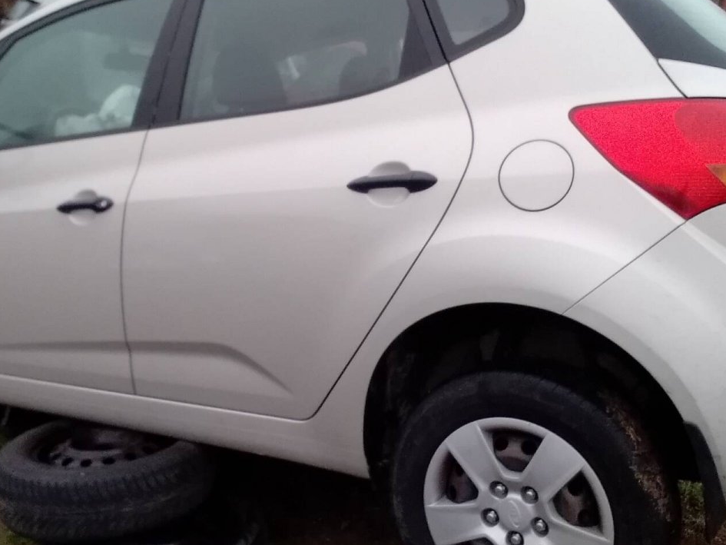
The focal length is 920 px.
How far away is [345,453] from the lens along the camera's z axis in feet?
8.03

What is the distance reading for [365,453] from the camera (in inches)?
96.2

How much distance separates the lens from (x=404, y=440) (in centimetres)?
230

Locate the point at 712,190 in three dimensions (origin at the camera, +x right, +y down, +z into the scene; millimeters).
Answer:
(738, -175, 1990)

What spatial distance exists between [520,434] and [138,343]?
1.12m

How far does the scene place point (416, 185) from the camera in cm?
219

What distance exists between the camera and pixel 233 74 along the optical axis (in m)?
2.60

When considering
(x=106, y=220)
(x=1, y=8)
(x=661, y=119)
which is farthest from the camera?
(x=1, y=8)

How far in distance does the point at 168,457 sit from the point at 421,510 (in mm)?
729

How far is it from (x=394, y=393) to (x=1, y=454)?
1180 millimetres

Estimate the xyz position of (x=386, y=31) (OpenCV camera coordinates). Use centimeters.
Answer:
(6, -64, 241)

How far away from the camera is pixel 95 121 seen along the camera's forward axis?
9.18 ft

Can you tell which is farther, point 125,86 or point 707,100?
point 125,86

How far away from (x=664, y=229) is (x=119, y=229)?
145 cm

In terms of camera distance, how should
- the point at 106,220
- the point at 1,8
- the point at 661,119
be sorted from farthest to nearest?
the point at 1,8 > the point at 106,220 > the point at 661,119

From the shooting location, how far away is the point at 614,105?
2082 mm

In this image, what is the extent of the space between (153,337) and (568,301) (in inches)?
46.9

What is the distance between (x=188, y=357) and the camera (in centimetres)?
257

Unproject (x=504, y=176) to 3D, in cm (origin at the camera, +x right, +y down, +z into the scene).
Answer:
(32, -22, 212)

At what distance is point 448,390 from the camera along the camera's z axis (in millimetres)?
2236

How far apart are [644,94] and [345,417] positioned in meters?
1.07

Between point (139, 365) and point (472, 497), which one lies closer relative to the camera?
point (472, 497)

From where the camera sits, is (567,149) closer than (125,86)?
Yes
